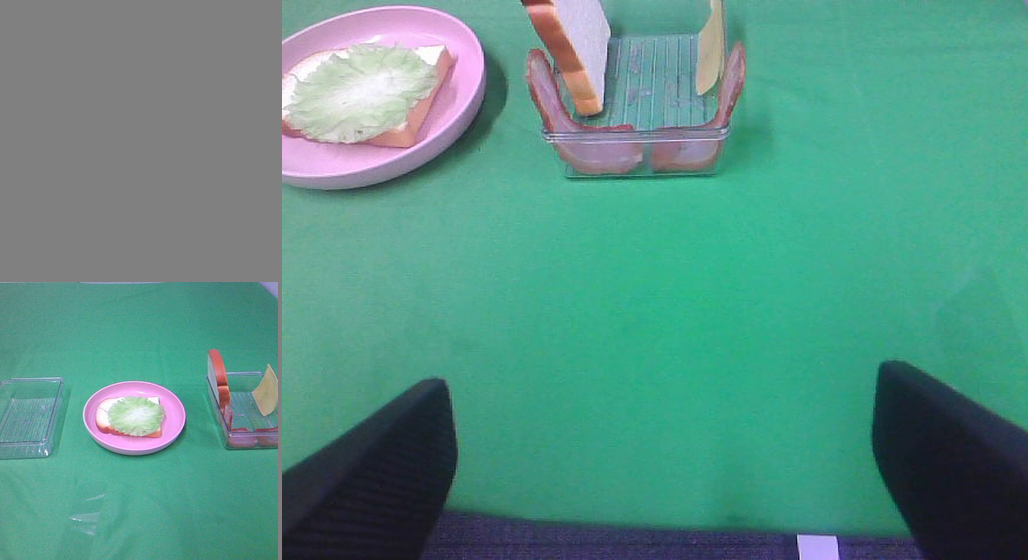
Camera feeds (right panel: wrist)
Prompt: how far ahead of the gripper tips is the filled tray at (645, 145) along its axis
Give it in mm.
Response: 304 mm more.

